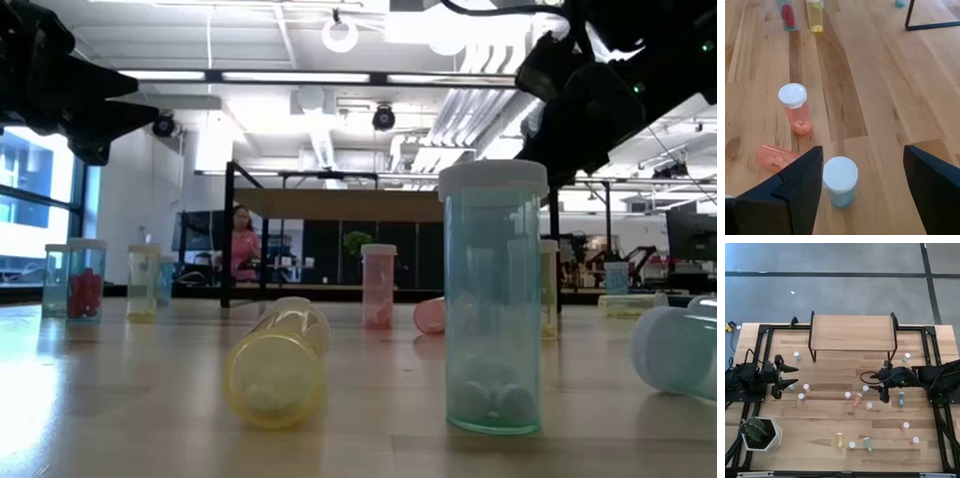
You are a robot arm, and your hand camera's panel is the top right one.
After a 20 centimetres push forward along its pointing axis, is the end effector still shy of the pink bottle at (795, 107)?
No.
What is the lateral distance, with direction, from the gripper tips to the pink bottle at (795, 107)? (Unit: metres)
Measured sideways from the fingers, the position of the pink bottle at (795, 107) is 0.058 metres left.
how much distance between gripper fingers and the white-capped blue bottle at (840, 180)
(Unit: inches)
The gap from the gripper tips to the white-capped blue bottle at (840, 180) is around 2.0 inches.
